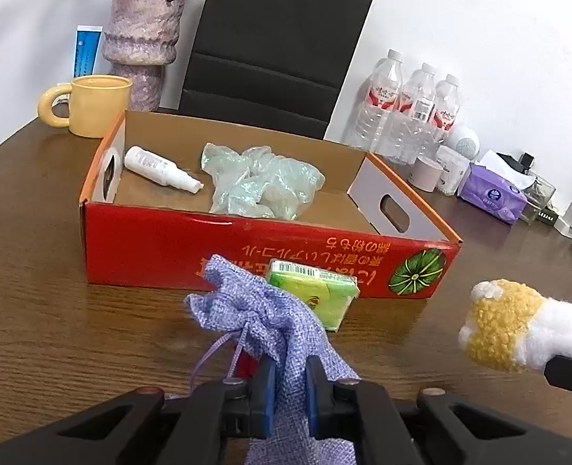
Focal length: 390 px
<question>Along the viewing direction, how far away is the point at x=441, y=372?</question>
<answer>29.7 centimeters.</answer>
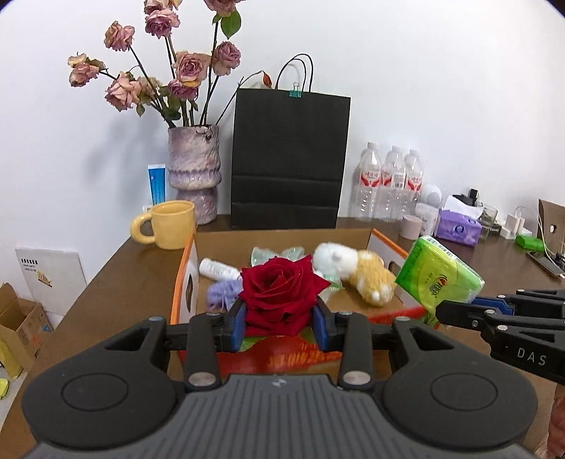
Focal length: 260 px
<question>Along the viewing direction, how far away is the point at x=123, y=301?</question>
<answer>34.4 centimeters.</answer>
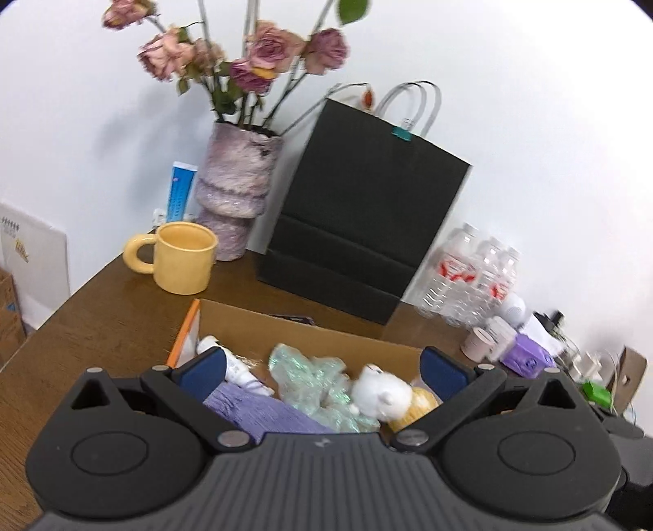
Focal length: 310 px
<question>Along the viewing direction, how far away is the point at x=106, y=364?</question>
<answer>26.4 centimeters.</answer>
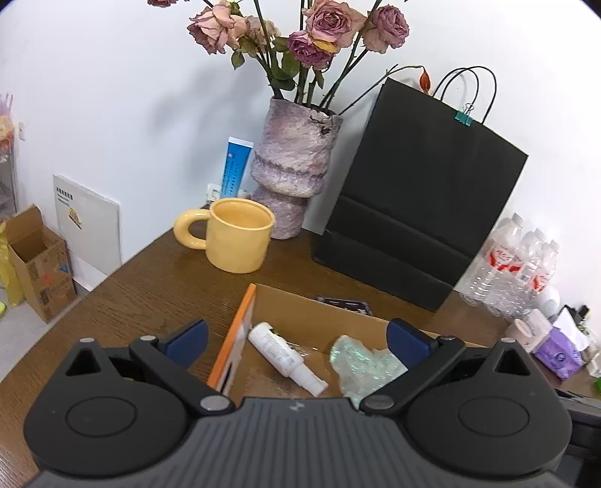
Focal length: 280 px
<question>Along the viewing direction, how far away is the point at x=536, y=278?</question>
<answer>46.3 centimeters.</answer>
